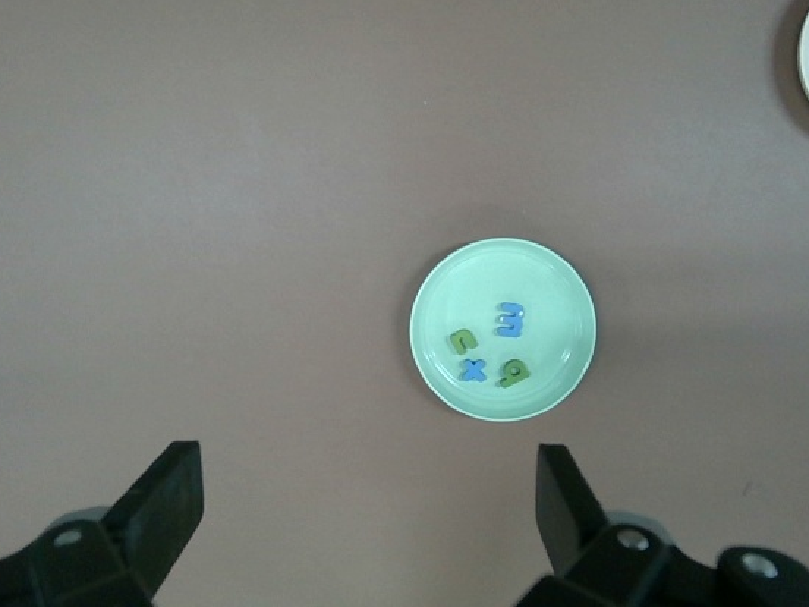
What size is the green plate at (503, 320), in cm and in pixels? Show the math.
Real span ~ 19.9 cm
Opposite edges: (411, 329), (595, 329)
Span in the image = 595 - 411 = 184 px
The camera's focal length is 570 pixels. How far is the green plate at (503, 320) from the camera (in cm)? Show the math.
Distance = focal length * real span / span in the image = 570 * 19.9 / 184 = 61.6 cm
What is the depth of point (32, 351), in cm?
64.4
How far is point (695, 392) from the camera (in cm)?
64.0
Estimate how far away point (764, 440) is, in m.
0.643
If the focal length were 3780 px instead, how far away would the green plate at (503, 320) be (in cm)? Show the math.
Distance = focal length * real span / span in the image = 3780 * 19.9 / 184 = 408.8 cm
